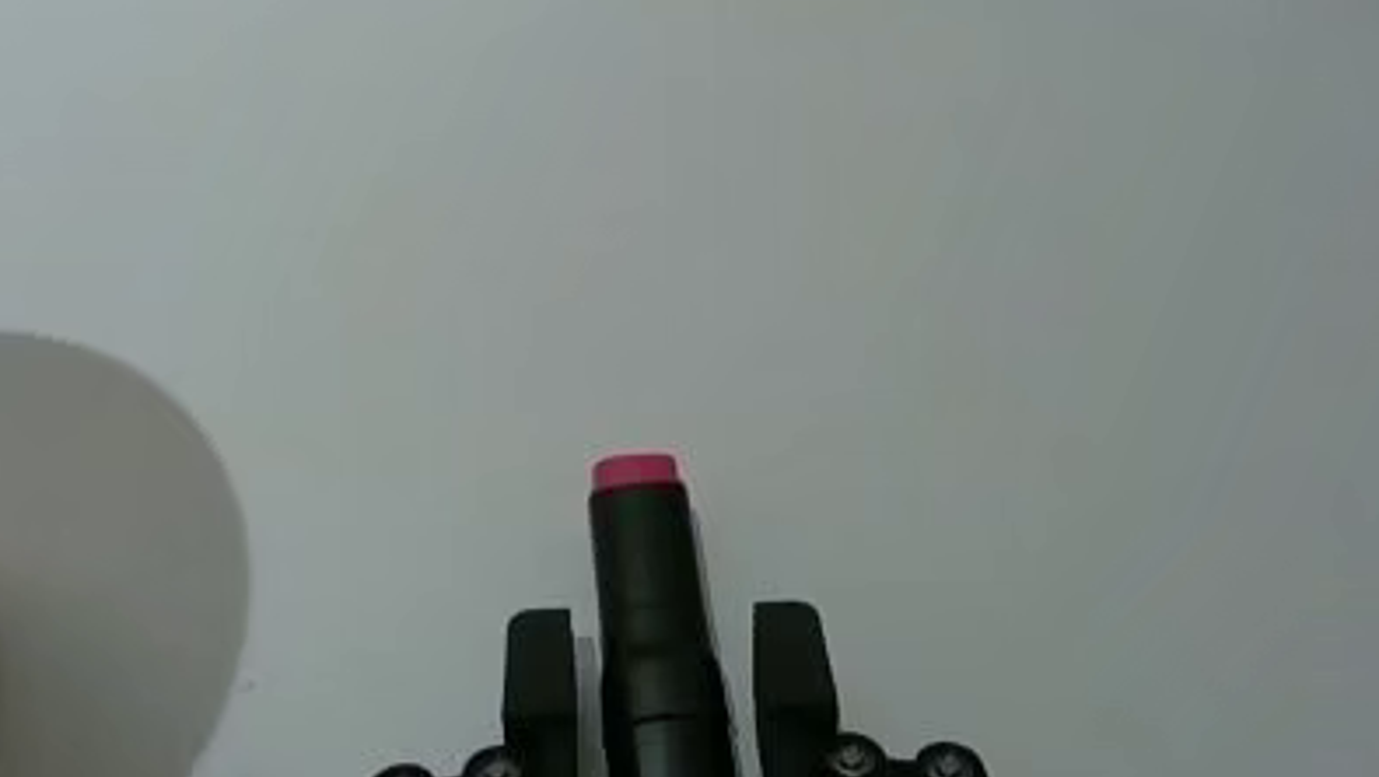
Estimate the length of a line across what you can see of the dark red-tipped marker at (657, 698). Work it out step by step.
Actual size ~ 1.3 cm
Edge pixels: (603, 706), (721, 689)
Size in pixels = sqrt((721 - 603)**2 + (706 - 689)**2) = 119 px
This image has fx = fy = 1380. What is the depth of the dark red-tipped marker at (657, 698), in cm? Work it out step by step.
Depth = focal length * actual size / size in pixels = 1380 * 1.3 / 119 = 15.1 cm
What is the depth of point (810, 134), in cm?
24.0
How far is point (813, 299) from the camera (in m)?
0.221
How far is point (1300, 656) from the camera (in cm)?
18.9
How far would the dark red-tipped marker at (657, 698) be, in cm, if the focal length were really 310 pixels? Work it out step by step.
Depth = focal length * actual size / size in pixels = 310 * 1.3 / 119 = 3.4 cm
